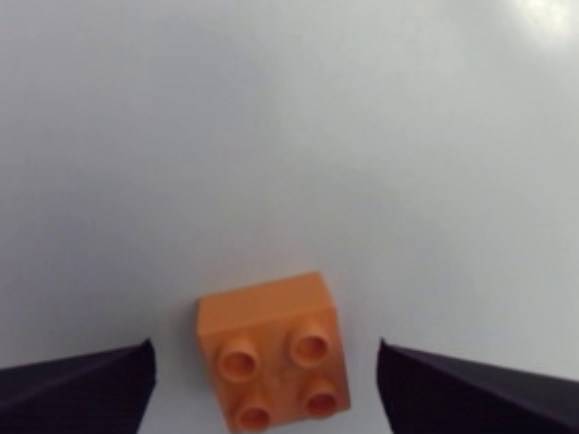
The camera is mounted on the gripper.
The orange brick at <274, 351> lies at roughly 4 inches from the camera.
